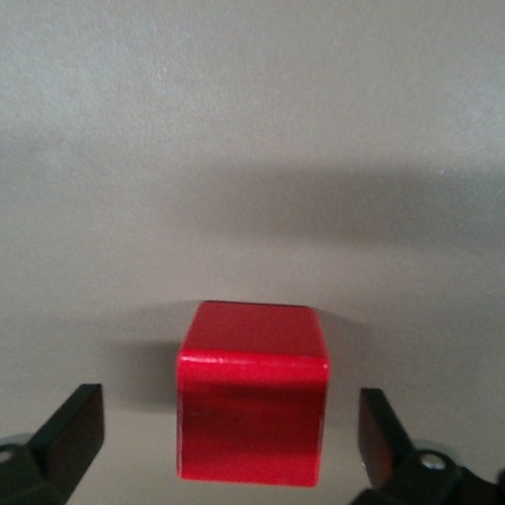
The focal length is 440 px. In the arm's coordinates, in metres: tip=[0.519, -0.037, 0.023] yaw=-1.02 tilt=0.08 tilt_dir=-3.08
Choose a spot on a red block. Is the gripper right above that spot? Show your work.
Red block: at (250, 408)
Spot straight below the gripper: (231, 415)
Error right in the picture ≈ 0.009 m
Error up in the picture ≈ 0.013 m
Picture right, in the arm's axes = (cos(yaw), sin(yaw)) = (cos(-1.02), sin(-1.02)) = (0.523, -0.852)
Picture up, in the arm's axes = (-sin(yaw), cos(yaw)) = (0.852, 0.523)
Move = error right × picture right + error up × picture up = 0.009 × (0.523, -0.852) + 0.013 × (0.852, 0.523) = (0.016, -0.001) m
Target = tip + move = (0.519, -0.037) + (0.016, -0.001) = (0.535, -0.038) m
Distance to move = √(0.016² + (-0.001)²) = 0.016 m
Lined up (within 0.02 m)? 0.016 < 0.02, so yes
